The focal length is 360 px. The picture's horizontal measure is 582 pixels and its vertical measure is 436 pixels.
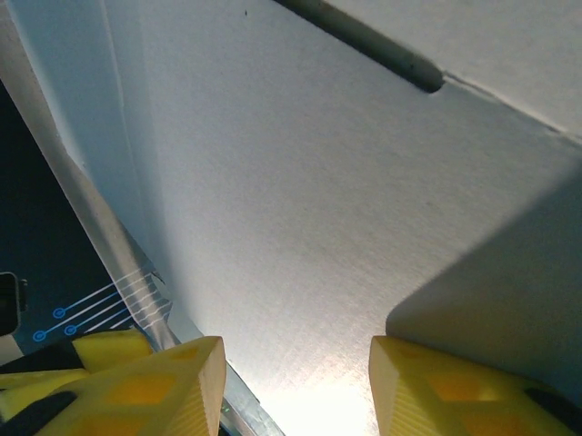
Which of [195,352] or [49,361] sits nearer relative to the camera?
[195,352]

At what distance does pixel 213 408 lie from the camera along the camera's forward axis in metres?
0.082

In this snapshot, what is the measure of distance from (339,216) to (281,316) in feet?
0.212

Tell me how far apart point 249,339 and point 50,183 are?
1.791ft

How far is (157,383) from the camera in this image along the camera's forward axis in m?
0.072

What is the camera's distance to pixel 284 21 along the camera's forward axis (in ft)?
0.227

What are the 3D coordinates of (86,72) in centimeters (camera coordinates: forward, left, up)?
(17.7, 10.4, 7.5)

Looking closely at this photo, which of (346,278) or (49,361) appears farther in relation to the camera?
(49,361)

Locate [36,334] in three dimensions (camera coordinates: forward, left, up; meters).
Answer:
(0.570, 0.414, -0.183)

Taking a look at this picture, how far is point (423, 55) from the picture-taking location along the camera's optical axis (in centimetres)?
5.4

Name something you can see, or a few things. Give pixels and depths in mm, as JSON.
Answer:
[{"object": "broad panel", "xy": [300, 200], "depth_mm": 91}]

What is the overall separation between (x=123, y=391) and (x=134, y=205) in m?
0.182

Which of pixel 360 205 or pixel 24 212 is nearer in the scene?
pixel 360 205

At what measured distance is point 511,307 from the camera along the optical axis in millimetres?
61

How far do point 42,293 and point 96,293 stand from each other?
0.264 feet

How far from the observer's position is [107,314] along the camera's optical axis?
0.637 metres

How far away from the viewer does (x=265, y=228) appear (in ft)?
0.365

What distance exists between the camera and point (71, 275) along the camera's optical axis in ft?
1.949
